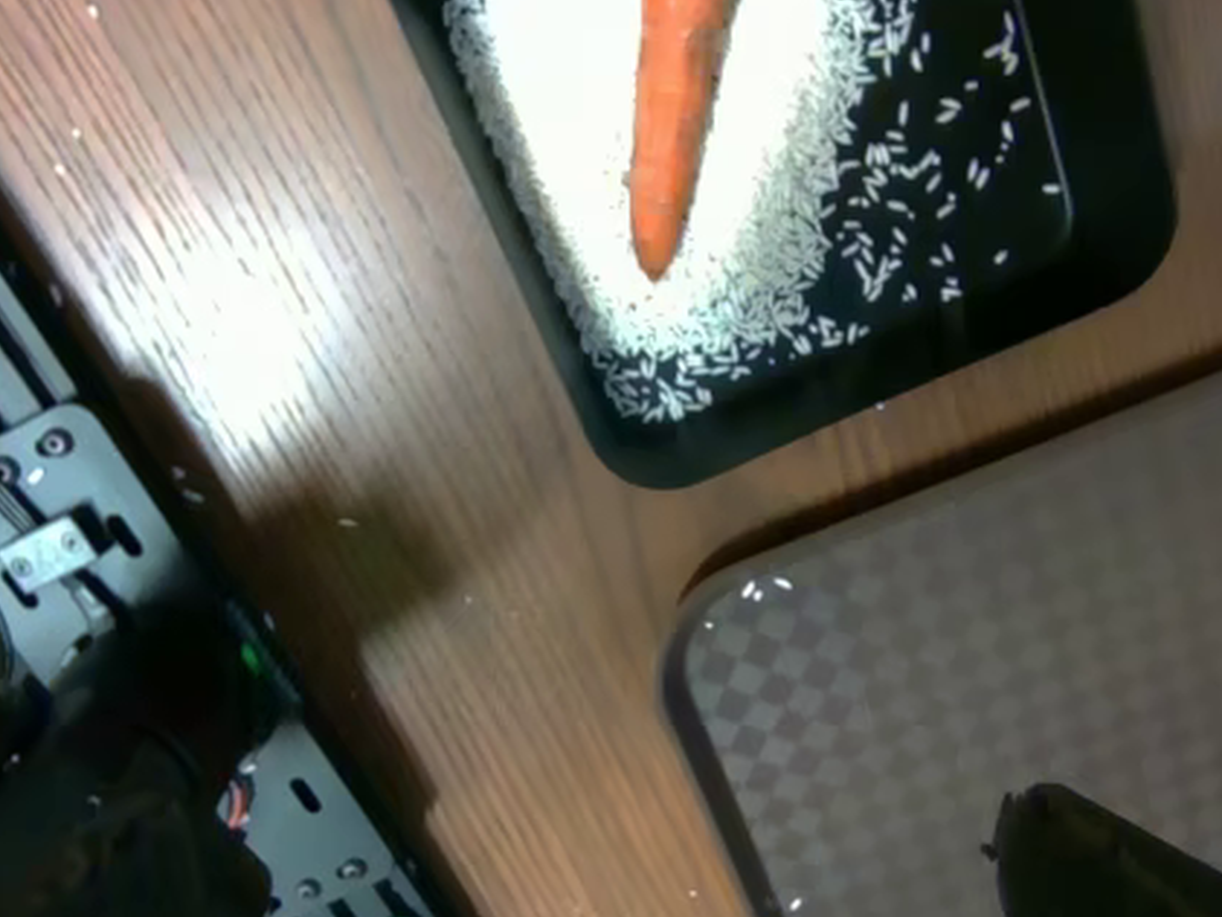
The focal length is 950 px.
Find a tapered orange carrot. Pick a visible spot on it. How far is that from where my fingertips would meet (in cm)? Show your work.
Where the fingertips would meet: pixel (581, 839), depth ≈ 9.5 cm
Tapered orange carrot: pixel (677, 100), depth ≈ 27.3 cm
Ahead = object depth − fingertip depth = 27.3 − 9.5 = 17.8 cm
Right of the fingertips ≈ 2.6 cm
Down from the fingertips ≈ -15.2 cm
Straight-line distance = √(ahead² + right² + down²) = √(17.8² + 2.6² + (-15.2)²) = 23.6 cm
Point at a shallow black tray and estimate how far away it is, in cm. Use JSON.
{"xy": [1098, 227], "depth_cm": 30.2}
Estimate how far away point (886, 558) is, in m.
0.35
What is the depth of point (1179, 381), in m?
0.33
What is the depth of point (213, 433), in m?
0.32
